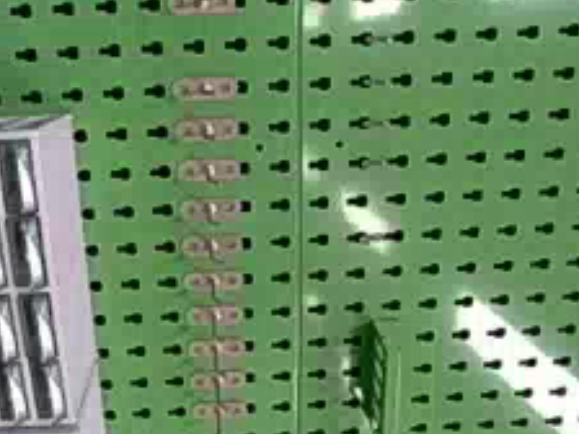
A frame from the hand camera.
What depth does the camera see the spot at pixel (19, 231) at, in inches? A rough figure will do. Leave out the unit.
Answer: 21
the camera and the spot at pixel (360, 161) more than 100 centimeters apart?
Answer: No
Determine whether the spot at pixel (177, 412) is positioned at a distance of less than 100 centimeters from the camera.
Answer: Yes
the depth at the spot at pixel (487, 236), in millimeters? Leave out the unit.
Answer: 774
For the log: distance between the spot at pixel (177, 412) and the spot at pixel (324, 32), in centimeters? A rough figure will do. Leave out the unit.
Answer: 56
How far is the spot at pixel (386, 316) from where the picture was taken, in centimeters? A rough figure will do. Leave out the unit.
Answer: 79
